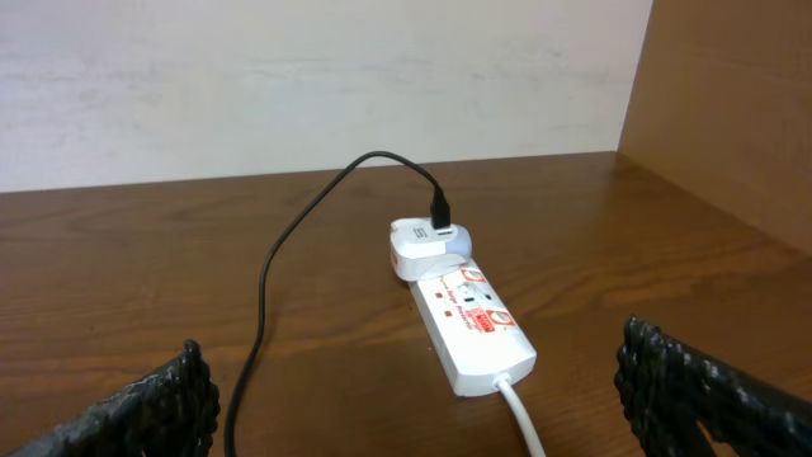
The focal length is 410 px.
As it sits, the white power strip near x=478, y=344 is 29 mm tall.
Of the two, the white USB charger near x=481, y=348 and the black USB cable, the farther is the black USB cable.
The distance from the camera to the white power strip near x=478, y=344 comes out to 290 mm.
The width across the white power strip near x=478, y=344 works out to 64 mm.
